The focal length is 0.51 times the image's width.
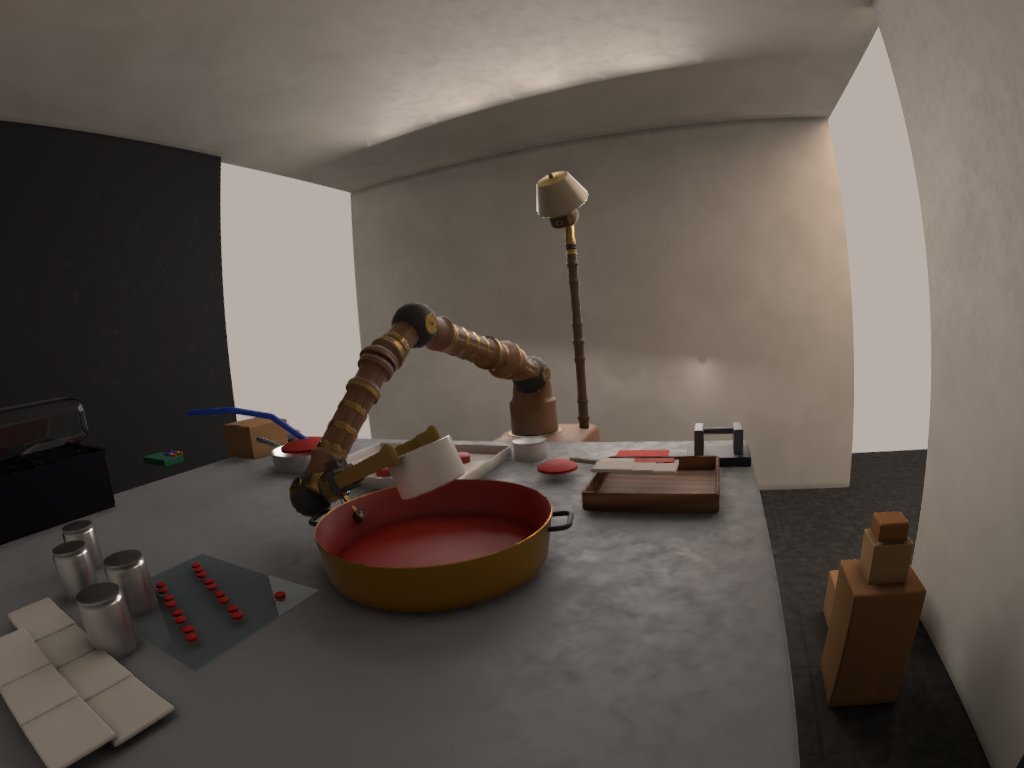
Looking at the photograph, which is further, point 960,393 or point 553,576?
point 960,393

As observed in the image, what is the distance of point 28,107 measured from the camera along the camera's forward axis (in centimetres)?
128.8

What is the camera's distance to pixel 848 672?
42.31 inches

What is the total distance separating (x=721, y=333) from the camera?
2.963m

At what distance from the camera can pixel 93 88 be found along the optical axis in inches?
54.91

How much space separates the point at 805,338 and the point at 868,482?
41.77 inches

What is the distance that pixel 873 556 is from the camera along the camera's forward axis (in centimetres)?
107.5

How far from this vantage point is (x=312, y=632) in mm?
668

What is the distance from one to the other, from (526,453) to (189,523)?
0.981 m

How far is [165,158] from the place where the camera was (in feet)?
7.176

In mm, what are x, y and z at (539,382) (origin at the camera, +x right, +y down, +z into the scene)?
(103, -6, 1935)

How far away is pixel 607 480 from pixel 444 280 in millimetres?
2622

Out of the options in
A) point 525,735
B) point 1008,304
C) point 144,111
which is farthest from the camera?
point 144,111

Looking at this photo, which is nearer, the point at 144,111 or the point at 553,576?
the point at 553,576

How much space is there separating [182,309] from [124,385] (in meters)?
0.543

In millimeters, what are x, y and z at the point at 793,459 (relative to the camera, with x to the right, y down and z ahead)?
(1756, 471, 2883)

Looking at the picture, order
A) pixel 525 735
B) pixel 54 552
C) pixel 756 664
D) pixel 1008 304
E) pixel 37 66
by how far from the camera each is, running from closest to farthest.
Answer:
1. pixel 525 735
2. pixel 756 664
3. pixel 54 552
4. pixel 1008 304
5. pixel 37 66

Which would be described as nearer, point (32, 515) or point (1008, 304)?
point (1008, 304)

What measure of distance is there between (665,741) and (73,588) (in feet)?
3.306

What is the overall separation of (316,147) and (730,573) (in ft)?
10.029

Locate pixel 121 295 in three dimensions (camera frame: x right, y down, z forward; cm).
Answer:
(-192.1, -43.5, 201.9)

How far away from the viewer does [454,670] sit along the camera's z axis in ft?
1.903

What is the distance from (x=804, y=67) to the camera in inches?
75.42
